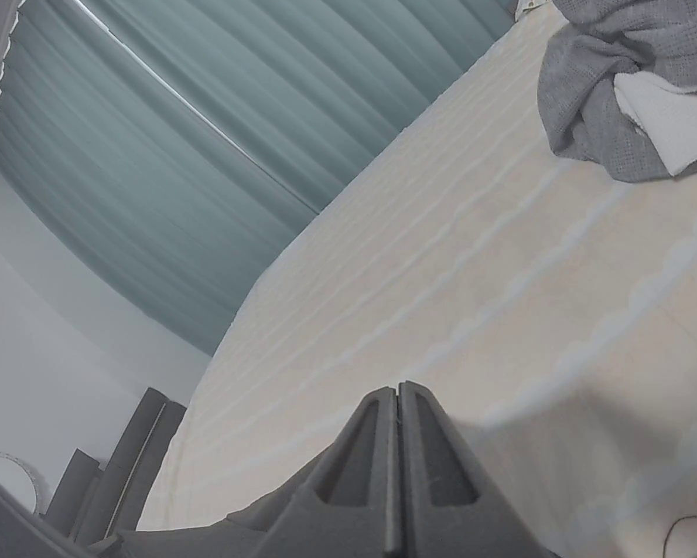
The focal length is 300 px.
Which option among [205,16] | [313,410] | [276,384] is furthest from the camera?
[205,16]

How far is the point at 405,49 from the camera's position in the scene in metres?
1.066

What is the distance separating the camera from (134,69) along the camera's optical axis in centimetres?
118.1

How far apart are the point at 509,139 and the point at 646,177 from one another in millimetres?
225

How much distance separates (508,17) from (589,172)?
1373mm

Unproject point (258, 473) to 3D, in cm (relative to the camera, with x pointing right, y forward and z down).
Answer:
(-11.5, 34.9, 24.2)

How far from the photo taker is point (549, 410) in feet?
0.454

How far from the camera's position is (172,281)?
204.1cm

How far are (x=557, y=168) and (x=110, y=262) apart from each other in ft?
8.559

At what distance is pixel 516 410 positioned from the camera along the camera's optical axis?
0.509 feet

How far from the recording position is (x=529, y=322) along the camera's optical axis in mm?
180

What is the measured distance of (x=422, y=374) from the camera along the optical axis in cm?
23.8

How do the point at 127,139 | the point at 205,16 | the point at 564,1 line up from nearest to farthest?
the point at 564,1 → the point at 205,16 → the point at 127,139

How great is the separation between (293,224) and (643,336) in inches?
65.44

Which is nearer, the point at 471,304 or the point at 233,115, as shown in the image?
the point at 471,304

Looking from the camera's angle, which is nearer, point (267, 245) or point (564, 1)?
point (564, 1)

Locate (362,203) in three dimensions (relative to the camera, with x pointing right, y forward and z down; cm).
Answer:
(3.5, 75.5, -19.0)

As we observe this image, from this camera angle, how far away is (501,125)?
1.218ft

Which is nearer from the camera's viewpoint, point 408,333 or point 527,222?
point 527,222

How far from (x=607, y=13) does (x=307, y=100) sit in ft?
4.444

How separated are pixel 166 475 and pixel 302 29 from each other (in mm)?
1646

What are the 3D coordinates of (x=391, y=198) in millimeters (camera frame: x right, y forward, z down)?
(84, 580, -158)

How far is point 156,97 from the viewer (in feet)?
4.195
